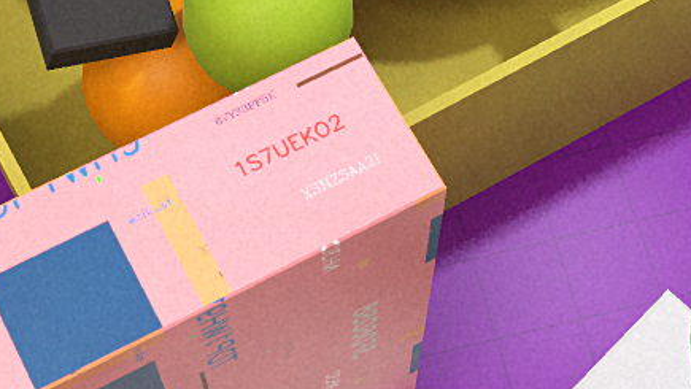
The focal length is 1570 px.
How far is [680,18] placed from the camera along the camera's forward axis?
0.681m

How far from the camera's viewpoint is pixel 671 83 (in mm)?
754

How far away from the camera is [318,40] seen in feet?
2.076

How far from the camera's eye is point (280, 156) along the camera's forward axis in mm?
439

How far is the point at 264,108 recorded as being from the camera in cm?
44.5

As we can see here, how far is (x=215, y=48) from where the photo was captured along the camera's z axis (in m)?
0.633

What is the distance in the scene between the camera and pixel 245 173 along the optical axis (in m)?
0.437

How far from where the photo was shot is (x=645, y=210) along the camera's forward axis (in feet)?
2.414
